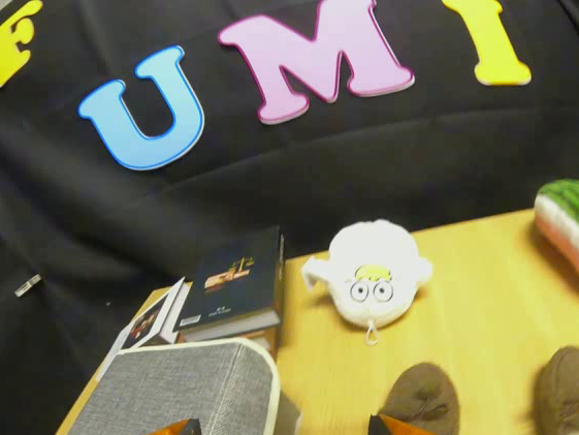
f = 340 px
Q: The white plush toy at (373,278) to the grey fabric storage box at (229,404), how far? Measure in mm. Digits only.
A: 296
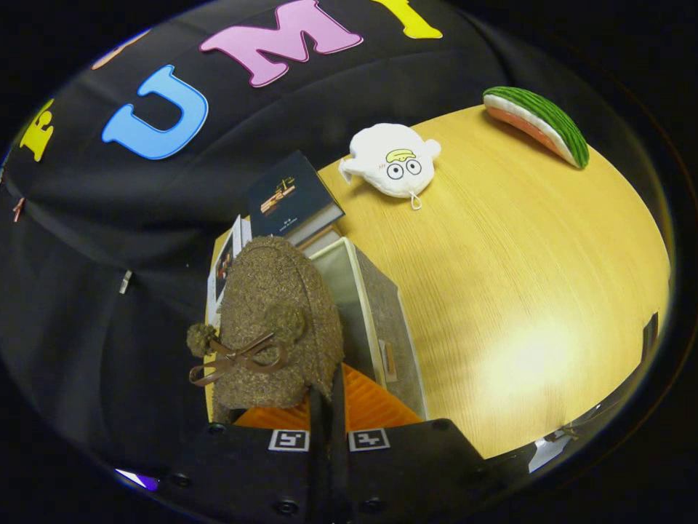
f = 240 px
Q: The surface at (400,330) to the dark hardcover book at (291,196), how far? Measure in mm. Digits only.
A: 321
